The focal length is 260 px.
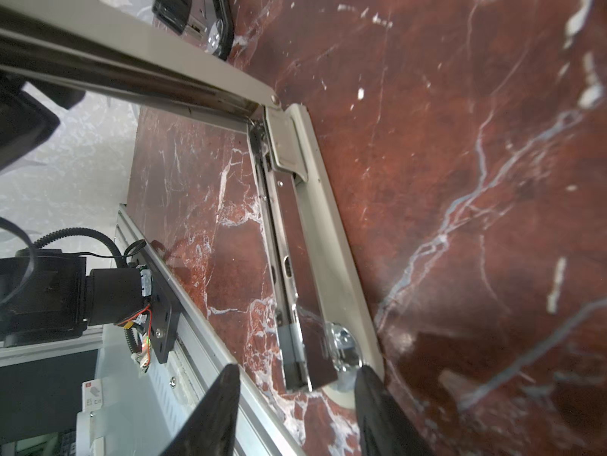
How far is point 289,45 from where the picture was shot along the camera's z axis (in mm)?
176

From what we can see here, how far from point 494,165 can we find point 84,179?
667mm

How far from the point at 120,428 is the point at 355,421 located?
1.593 ft

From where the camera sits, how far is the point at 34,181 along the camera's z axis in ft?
1.523

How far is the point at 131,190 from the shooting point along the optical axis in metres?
0.492

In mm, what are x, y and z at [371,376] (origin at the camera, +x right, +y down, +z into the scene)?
(22, 44, 83)

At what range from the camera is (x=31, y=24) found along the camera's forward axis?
0.082 metres

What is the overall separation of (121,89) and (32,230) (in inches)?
23.26

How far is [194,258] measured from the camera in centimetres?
25.9

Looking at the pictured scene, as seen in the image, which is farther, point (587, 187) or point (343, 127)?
point (343, 127)

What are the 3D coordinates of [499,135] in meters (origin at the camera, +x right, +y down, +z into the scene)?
(0.067, -0.030, 0.091)

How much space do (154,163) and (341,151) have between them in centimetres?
35.5

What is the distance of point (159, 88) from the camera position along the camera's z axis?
11.4 cm

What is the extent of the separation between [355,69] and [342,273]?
0.099m

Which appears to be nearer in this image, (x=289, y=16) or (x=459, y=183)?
(x=459, y=183)

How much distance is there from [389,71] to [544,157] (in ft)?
0.232

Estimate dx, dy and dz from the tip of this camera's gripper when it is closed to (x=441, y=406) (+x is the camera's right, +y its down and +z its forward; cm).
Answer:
(5.6, 1.0, 0.2)

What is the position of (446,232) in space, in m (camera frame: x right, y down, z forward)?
(0.054, 0.002, 0.100)

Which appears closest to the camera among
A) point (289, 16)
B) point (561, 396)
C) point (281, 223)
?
point (561, 396)

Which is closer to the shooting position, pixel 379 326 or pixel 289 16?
pixel 379 326

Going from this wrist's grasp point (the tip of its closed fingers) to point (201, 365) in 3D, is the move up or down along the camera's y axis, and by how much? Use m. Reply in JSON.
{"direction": "down", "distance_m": 0.065}

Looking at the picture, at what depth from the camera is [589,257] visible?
2.94 inches

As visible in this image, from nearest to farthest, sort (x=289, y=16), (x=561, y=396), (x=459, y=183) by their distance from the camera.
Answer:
1. (x=561, y=396)
2. (x=459, y=183)
3. (x=289, y=16)

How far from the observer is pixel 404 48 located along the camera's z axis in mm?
118

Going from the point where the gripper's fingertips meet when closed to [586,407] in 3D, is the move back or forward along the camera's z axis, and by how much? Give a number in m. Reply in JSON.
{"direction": "back", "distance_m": 0.021}

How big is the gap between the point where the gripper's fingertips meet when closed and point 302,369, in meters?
0.008

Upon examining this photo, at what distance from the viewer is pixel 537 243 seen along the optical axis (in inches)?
3.24
